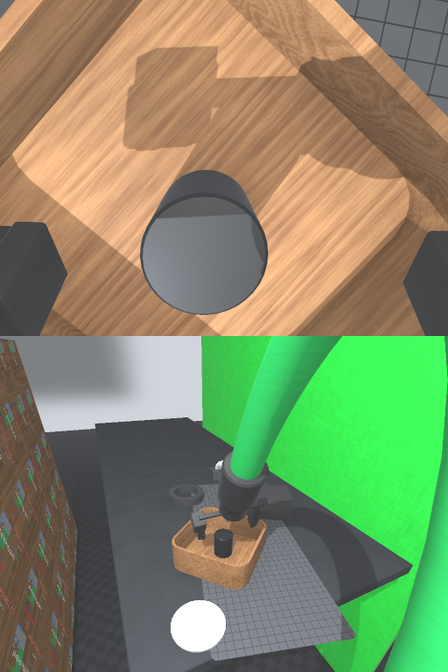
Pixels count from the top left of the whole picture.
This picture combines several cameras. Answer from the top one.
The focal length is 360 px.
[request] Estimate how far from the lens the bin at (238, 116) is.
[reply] 6.5 inches.
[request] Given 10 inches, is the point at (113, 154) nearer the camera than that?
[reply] Yes.
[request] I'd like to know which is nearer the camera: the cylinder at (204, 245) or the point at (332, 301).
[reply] The cylinder at (204, 245).
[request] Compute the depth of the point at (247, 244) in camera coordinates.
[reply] 4.6 inches.
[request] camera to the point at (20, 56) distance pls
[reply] 4.3 inches.
